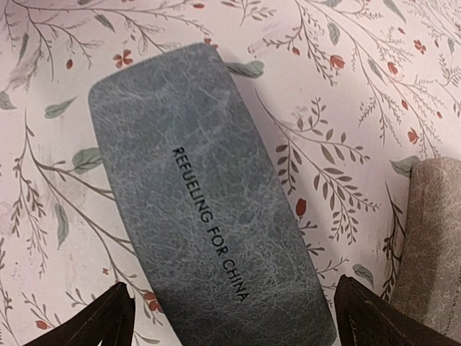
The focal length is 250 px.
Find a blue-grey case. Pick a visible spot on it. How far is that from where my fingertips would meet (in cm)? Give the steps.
Where the fingertips would meet: at (234, 297), depth ≈ 9.3 cm
Blue-grey case: at (209, 202), depth ≈ 9.3 cm
Forward = object depth - fingertip depth = 9.3 - 9.3 = 0.0 cm
Right of the fingertips ≈ -1.0 cm
Down from the fingertips ≈ -4.1 cm
Distance = sqrt(forward^2 + right^2 + down^2) = sqrt(0.0^2 + (-1.0)^2 + (-4.1)^2) = 4.2 cm
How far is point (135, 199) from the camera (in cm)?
9.1
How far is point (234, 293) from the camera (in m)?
0.09
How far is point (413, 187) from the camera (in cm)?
13.2
